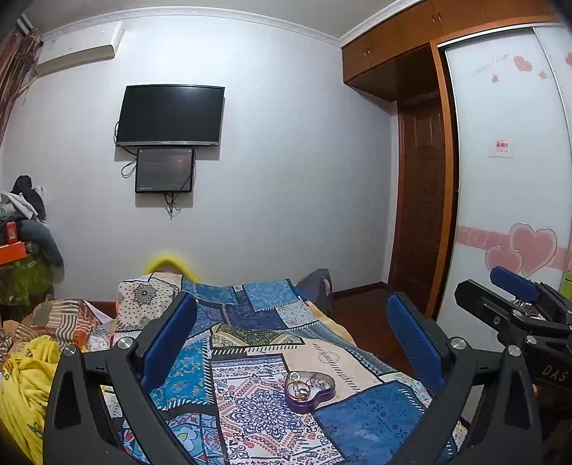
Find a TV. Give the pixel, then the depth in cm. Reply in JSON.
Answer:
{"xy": [170, 116], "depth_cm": 122.9}

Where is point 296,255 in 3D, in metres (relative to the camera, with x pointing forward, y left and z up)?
(1.845, -0.085, -0.183)

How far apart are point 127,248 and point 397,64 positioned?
237.3cm

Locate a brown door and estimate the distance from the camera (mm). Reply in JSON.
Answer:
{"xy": [422, 207], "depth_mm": 1828}

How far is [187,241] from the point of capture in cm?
148.8

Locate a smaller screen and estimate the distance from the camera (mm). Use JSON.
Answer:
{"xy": [165, 171], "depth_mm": 1290}

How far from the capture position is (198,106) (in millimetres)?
1290

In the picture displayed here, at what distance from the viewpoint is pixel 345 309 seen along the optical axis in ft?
6.334

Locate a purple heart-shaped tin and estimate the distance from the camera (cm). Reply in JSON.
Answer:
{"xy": [310, 389], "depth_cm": 37.3}

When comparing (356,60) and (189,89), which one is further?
(356,60)

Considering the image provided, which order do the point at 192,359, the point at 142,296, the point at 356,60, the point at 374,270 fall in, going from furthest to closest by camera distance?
the point at 374,270 > the point at 356,60 > the point at 142,296 > the point at 192,359

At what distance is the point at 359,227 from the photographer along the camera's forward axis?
2077mm

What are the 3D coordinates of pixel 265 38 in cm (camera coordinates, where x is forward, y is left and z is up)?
(141.7, 18.7, 160.3)

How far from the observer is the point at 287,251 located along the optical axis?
1809 millimetres

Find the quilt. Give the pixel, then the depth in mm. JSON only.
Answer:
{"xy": [253, 411], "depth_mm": 325}

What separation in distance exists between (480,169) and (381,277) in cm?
169.6

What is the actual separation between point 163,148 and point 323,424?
1.551 metres

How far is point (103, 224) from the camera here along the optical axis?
3.989 feet

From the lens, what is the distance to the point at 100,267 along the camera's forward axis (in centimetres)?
123.5

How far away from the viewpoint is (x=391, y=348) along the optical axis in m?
1.356

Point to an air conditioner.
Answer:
(78, 48)

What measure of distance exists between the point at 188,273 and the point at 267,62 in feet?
5.639

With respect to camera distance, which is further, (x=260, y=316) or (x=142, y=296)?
(x=260, y=316)
